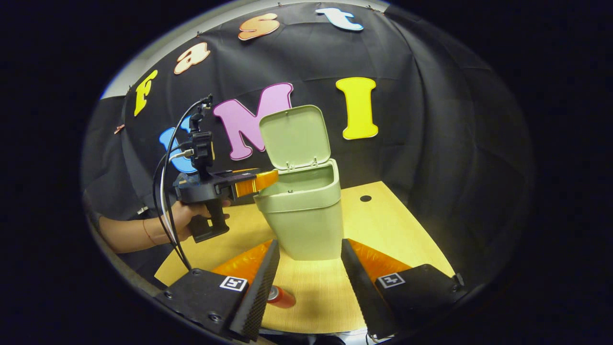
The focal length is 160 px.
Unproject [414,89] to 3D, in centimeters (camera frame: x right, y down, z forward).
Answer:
(45.9, -43.0, 42.4)

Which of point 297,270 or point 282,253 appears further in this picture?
point 282,253

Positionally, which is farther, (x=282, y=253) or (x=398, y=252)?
(x=282, y=253)

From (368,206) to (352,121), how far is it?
394 mm

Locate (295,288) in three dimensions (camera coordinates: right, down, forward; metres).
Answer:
(-0.032, 0.337, 0.306)

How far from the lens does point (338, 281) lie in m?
0.302

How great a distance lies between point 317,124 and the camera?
1.339 ft

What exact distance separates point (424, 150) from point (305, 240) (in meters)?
0.670

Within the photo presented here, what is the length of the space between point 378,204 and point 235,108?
738 mm

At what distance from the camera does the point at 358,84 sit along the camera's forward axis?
1.494ft

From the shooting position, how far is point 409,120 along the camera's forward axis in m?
0.525

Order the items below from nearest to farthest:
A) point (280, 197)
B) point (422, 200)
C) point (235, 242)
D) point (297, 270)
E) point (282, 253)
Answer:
1. point (280, 197)
2. point (297, 270)
3. point (282, 253)
4. point (235, 242)
5. point (422, 200)

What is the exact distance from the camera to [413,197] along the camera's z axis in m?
0.692

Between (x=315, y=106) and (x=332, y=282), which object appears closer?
(x=332, y=282)

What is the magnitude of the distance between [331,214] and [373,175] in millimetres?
509

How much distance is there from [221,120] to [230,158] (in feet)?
0.668

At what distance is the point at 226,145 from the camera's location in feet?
1.987

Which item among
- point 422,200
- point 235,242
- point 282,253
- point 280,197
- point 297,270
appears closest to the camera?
point 280,197

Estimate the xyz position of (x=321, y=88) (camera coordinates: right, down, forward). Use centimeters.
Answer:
(5.2, -38.0, 48.3)

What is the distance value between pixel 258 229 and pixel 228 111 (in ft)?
1.943

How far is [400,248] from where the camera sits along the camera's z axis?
333mm

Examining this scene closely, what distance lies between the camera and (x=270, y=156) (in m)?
0.473

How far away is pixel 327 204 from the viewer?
0.963 feet
